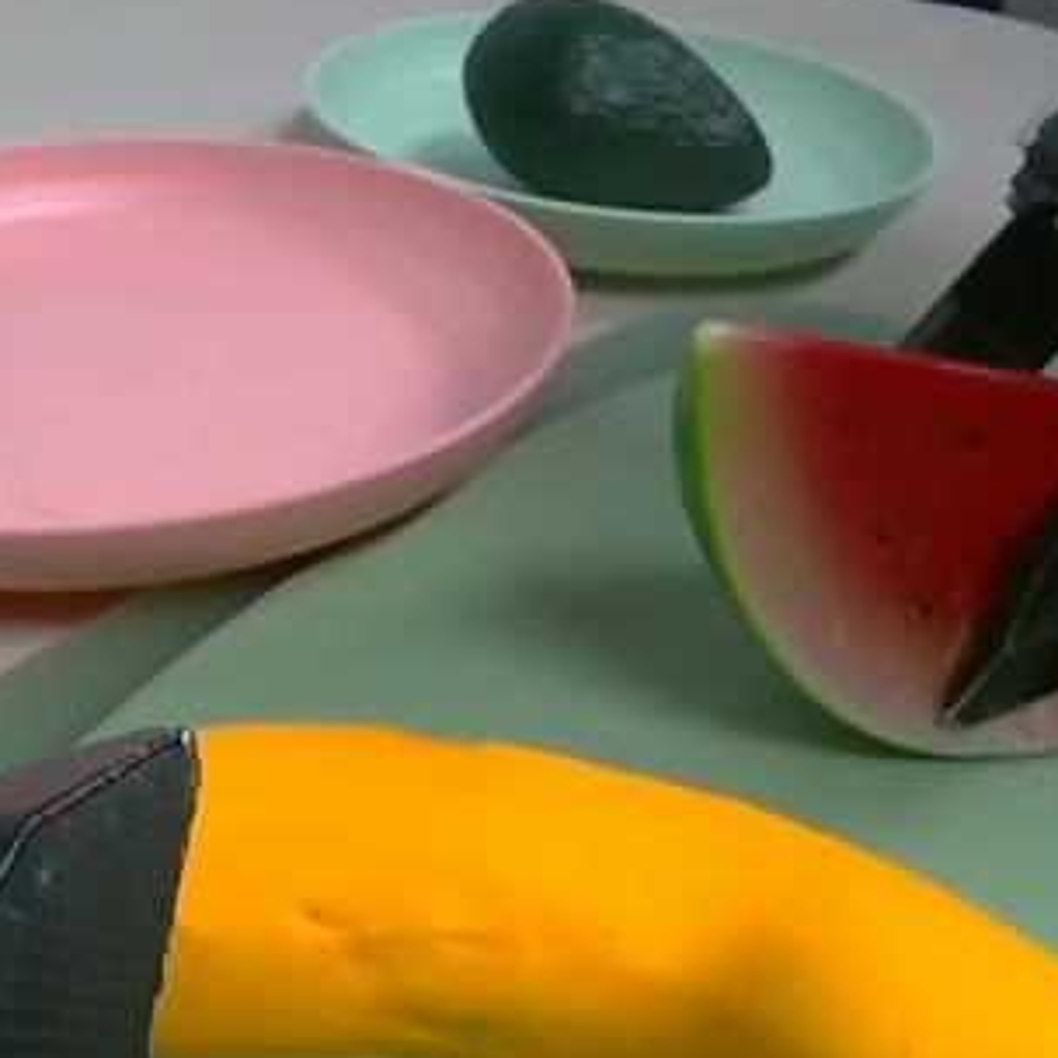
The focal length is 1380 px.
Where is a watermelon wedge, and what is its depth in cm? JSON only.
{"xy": [864, 482], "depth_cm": 20.2}
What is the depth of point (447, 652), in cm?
23.4
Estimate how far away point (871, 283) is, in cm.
37.9
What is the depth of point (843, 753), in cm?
21.9
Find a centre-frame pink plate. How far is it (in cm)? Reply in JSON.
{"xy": [99, 360], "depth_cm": 30.4}
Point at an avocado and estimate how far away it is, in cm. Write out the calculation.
Location: (600, 109)
Edge pixels: (466, 93), (747, 109)
Size in pixels = √((747 - 466)² + (109 - 93)²) = 281 px
Physical size ≈ 8.0 cm
Depth = focal length × physical size / size in pixels = 1380 × 8.0 / 281 = 39.3 cm
